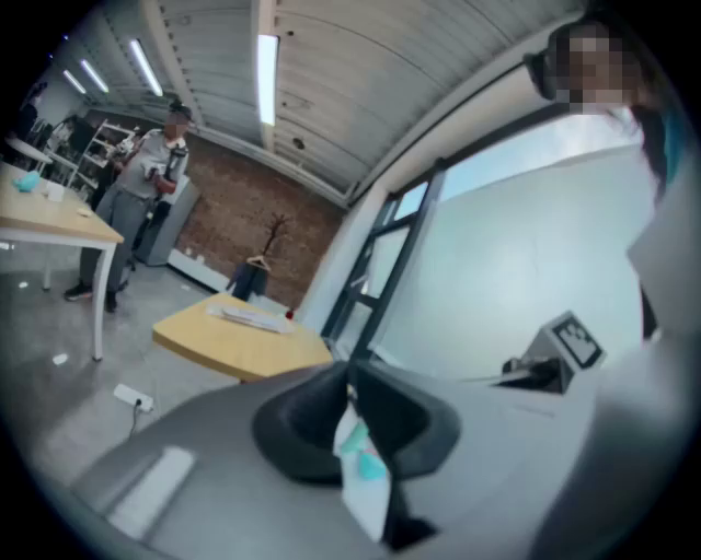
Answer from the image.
Question: From the camera's viewpoint, is the bag located at x=251, y=318 closer in than point x=375, y=177? Write 1 for yes and 0 for no.
Answer: 1

Question: how much further back is point x=296, y=195 compared to point x=469, y=301
Give it in cm. Just the number.
Answer: 212

Question: depth from camera for point x=379, y=218
Give it in cm. Just the number.
Answer: 218

Question: closest to cam between point x=425, y=231 and point x=272, y=189?
Answer: point x=425, y=231

Question: Give the 3D distance separating point x=272, y=189 and the bag located at x=251, y=318. Give it in cm. Just the number.
Answer: 301

Question: Estimate the camera's range to point x=230, y=210. Give it in cm. Just the number.
Answer: 247

Question: Say how far point x=379, y=218 is from point x=425, y=231. Give it in cm. Just the number.
Answer: 106

